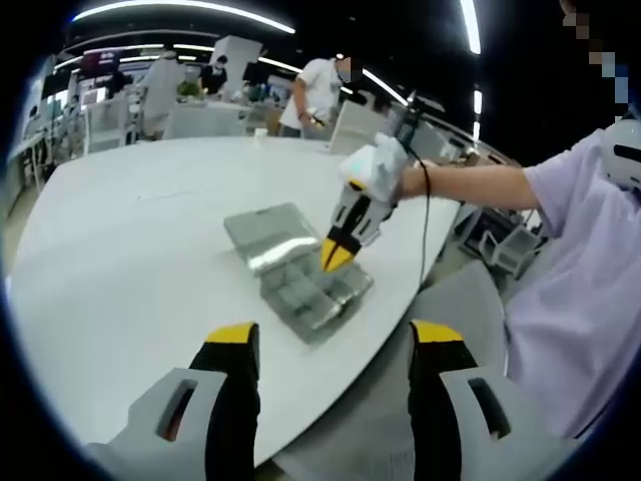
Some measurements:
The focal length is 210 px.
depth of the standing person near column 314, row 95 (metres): 1.471
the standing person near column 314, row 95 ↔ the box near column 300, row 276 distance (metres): 1.650
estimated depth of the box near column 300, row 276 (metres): 0.322
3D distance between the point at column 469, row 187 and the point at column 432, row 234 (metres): 0.504
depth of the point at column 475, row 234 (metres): 2.306
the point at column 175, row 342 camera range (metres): 0.199
